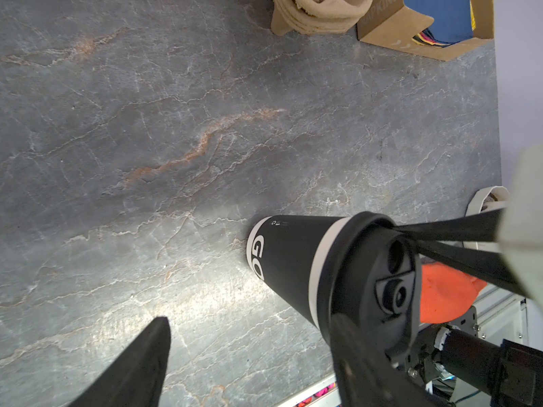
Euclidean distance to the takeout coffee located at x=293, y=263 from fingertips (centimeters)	7.4
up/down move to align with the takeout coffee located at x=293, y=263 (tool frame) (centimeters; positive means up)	-2.0
